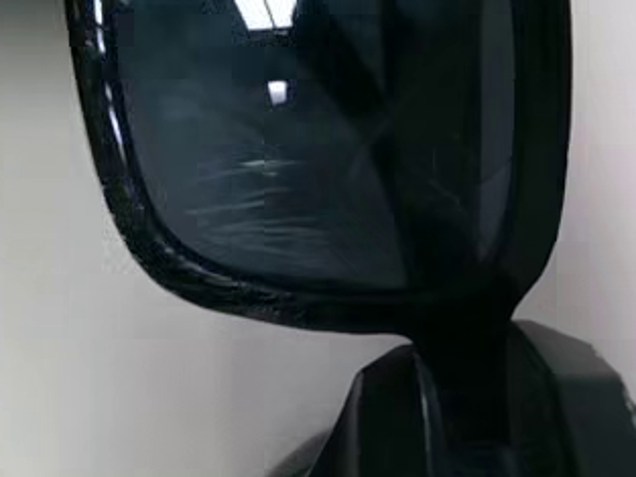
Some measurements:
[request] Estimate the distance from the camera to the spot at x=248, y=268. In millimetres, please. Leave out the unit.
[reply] 95
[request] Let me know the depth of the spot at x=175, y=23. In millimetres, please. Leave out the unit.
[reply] 90
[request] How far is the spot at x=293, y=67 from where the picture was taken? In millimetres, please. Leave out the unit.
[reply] 91
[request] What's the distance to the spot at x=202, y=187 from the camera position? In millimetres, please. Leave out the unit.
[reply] 93
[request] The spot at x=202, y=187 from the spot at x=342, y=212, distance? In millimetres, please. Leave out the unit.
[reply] 16
